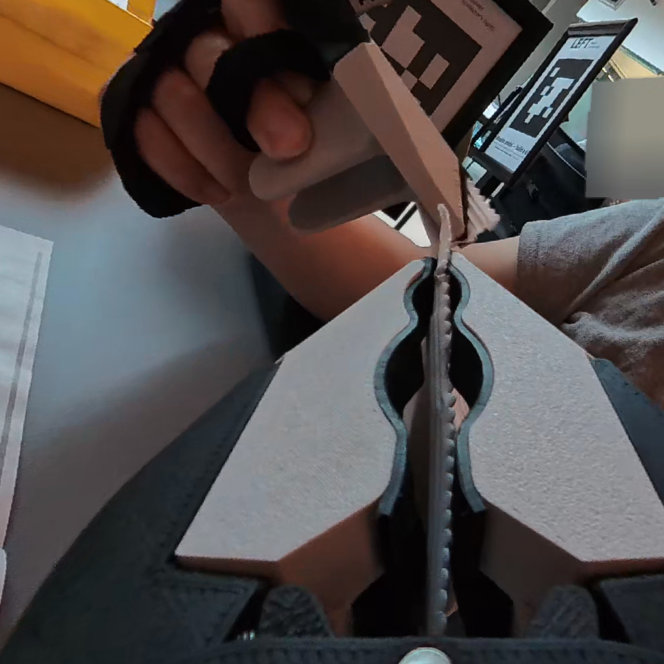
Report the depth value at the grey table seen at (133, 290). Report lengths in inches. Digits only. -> 15.1
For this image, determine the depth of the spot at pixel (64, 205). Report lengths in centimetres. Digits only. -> 40.4
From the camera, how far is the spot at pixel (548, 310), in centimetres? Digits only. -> 41.6
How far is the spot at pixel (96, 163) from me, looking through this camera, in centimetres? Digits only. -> 46.1
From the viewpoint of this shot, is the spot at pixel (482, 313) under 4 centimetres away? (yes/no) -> no
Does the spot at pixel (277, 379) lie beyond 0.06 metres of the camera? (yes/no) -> yes
